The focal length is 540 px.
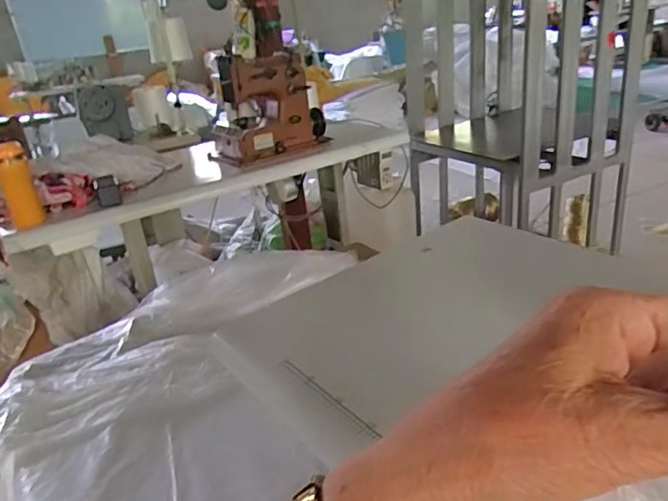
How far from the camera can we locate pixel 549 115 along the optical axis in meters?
1.634

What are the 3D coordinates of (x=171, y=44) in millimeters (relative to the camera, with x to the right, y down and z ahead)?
(-572, -725, 1914)

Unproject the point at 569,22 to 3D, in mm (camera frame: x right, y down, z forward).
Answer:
(676, -654, 1559)

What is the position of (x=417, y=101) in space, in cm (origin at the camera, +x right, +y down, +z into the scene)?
(31.8, -56.4, 206.0)

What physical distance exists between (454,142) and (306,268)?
107.6cm

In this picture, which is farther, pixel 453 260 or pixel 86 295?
pixel 86 295

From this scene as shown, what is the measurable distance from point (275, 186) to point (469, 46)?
95.3 centimetres

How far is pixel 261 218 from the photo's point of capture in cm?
266.8

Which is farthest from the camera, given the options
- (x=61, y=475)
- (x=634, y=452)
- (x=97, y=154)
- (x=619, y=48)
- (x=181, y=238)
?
(x=181, y=238)

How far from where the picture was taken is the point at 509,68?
2.135 meters

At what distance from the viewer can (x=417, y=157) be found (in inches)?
82.06

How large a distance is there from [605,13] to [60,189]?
1575 mm

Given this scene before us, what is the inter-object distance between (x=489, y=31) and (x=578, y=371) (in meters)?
2.156

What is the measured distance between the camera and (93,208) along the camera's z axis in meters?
1.259

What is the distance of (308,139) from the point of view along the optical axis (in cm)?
156.5

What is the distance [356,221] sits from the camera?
1883 millimetres

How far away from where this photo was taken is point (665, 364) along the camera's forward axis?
18.0 cm

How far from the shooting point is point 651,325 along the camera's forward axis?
0.180m

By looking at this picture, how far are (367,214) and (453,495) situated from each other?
1.769 m

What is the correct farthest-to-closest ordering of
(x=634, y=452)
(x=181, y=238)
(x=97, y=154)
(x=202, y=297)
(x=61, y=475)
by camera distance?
1. (x=181, y=238)
2. (x=97, y=154)
3. (x=202, y=297)
4. (x=61, y=475)
5. (x=634, y=452)

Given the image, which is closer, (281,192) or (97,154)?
(97,154)

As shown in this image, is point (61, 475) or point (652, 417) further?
point (61, 475)

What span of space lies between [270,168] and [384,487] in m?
1.463
